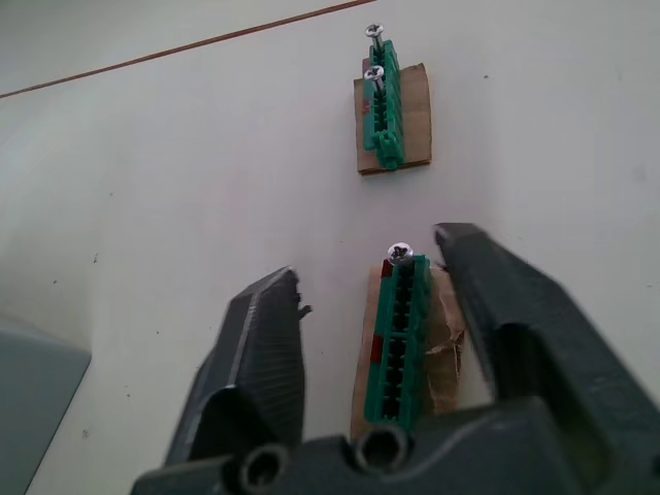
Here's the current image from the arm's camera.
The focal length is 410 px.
**Figure out whether the surface at column 399, row 267 or the surface at column 111, row 312 is nearer the camera. Answer in a sentence.**
Of the surface at column 111, row 312 and the surface at column 399, row 267, the camera is closer to the surface at column 399, row 267.

**Give me the range from the camera to the surface at column 476, row 178. Measure in cm. Answer in a sentence.**
Looking through the camera, the surface at column 476, row 178 is about 12.8 cm away.

**Tell me the distance from the viewpoint to the green screw strip at column 397, row 329. Measure in cm. Answer in a sentence.**
Seen from the camera, the green screw strip at column 397, row 329 lies at a depth of 10.3 cm.

**Which one is farther, camera-wise: the surface at column 651, row 299 or the surface at column 359, row 172? Answer in a sentence.**
For the surface at column 651, row 299 versus the surface at column 359, row 172, the deeper object is the surface at column 359, row 172.

**Estimate the real-world distance between the surface at column 504, row 75 and the green screw strip at column 397, row 329. Measure in cm. Answer in a sentence.**
Measured point to point, the surface at column 504, row 75 and the green screw strip at column 397, row 329 are 10.2 cm apart.

**Camera-to-surface at column 77, row 352 range? Measure in cm. Answer in a sentence.**
The surface at column 77, row 352 is at a depth of 15.3 cm.

**Compute the depth of the surface at column 504, row 75 in camera coordinates. Measure in cm. Answer in a sentence.**
From the viewpoint of this photo, the surface at column 504, row 75 is 14.3 cm away.

